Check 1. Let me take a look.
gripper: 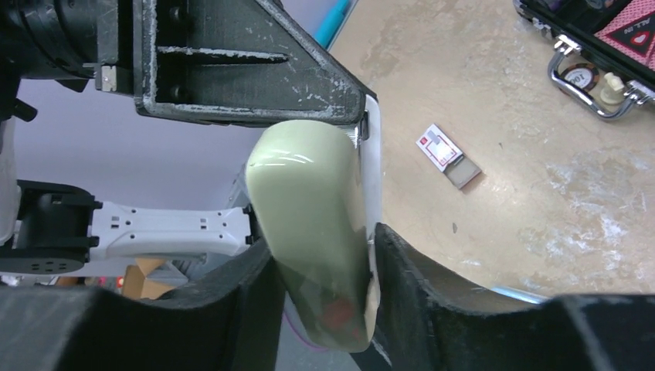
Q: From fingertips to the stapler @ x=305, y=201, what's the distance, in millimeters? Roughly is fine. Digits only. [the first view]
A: 65
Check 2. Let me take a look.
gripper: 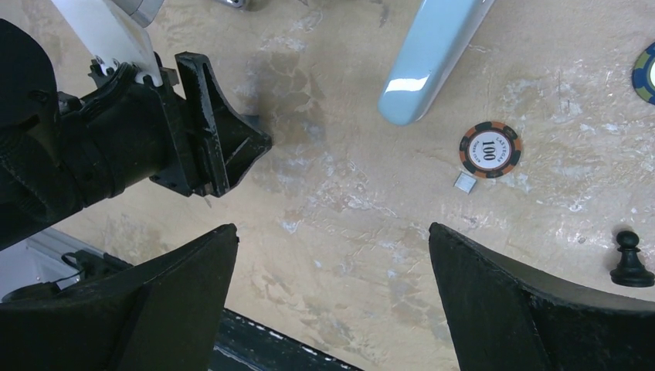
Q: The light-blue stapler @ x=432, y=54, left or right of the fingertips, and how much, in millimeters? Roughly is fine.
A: 59 right
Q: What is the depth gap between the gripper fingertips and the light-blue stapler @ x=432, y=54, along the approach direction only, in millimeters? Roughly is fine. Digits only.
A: 106
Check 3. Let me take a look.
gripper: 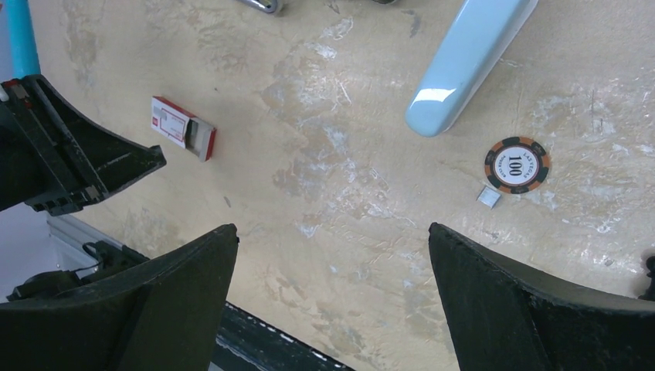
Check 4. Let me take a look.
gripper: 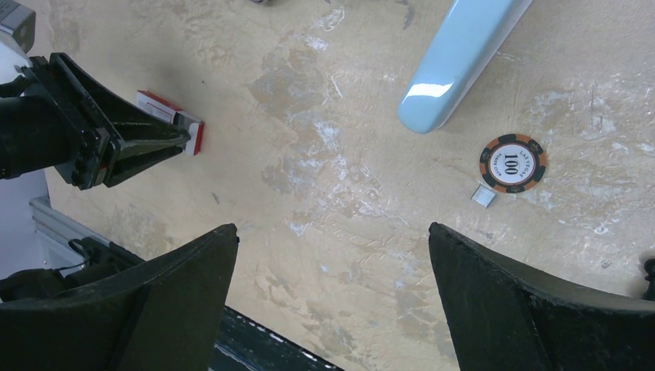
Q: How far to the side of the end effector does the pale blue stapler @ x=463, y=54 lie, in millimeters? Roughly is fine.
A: 72 right
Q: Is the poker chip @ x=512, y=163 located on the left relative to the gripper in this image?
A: no
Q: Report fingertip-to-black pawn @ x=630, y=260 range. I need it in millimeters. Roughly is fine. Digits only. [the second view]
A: 195
